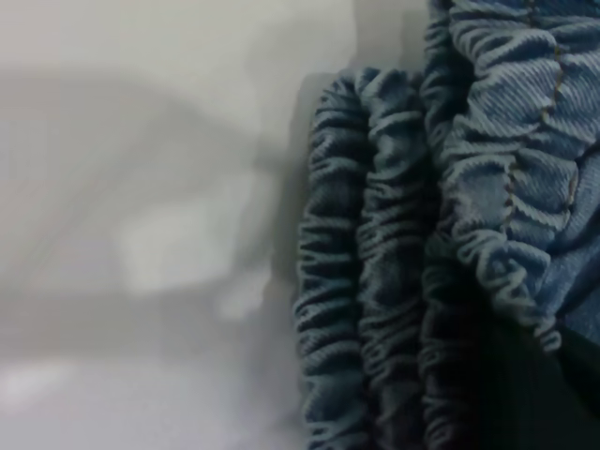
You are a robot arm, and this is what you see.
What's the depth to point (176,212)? 13.0 centimetres
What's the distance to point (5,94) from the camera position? 11.2 centimetres
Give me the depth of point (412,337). 11.9 centimetres
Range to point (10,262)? 11.2 centimetres
